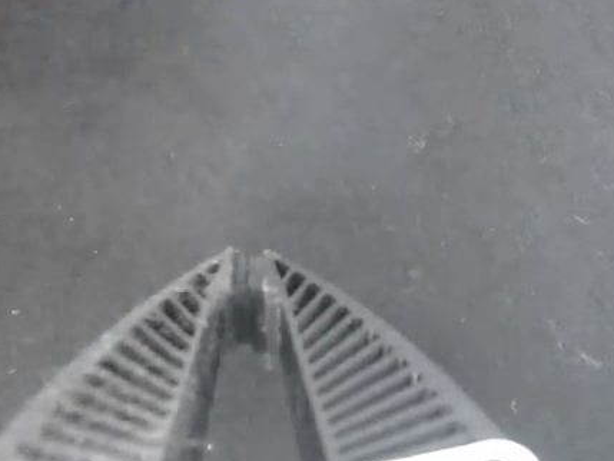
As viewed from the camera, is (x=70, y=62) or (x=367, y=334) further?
(x=70, y=62)

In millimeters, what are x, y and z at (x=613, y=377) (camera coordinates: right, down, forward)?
(77, 37, 167)

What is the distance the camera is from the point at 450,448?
0.09 meters

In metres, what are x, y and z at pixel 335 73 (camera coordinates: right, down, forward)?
(0.008, -0.043, 0.177)

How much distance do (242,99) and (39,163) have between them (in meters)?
0.05

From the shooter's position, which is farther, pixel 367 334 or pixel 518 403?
pixel 518 403

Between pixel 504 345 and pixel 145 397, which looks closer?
pixel 145 397

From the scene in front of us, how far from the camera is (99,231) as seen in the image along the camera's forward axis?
16.0 centimetres

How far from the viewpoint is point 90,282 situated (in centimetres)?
15.7

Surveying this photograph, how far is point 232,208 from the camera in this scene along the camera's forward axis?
0.17 meters

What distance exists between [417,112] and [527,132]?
3.1 cm

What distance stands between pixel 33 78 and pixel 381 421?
0.13 metres

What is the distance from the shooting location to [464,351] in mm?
164

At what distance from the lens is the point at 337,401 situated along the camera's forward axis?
0.319 feet

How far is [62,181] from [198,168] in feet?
0.11

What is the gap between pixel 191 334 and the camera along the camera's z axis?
11.2 centimetres

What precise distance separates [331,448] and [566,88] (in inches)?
5.41

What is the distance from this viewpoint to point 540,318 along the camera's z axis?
0.17 metres

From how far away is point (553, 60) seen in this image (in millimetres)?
186

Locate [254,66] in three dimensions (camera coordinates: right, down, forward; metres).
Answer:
(-0.014, -0.045, 0.175)

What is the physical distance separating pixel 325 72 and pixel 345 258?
0.05 m
